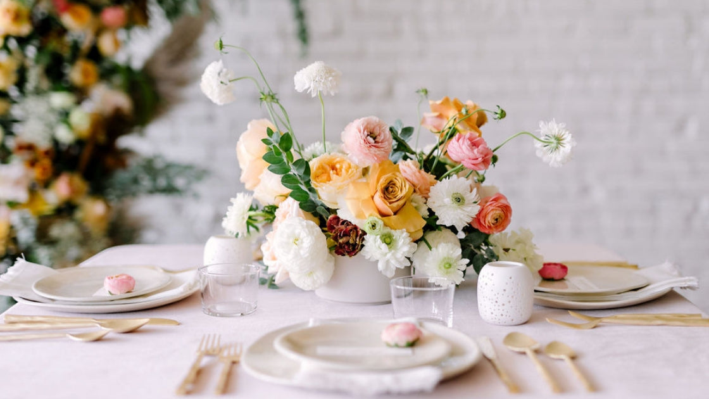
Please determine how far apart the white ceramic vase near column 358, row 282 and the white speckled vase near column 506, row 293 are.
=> roughly 0.23 metres
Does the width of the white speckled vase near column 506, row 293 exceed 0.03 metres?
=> yes
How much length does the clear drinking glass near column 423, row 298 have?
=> roughly 0.08 metres
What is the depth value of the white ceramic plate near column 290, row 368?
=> roughly 1.10 metres
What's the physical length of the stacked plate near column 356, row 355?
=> roughly 0.27 metres
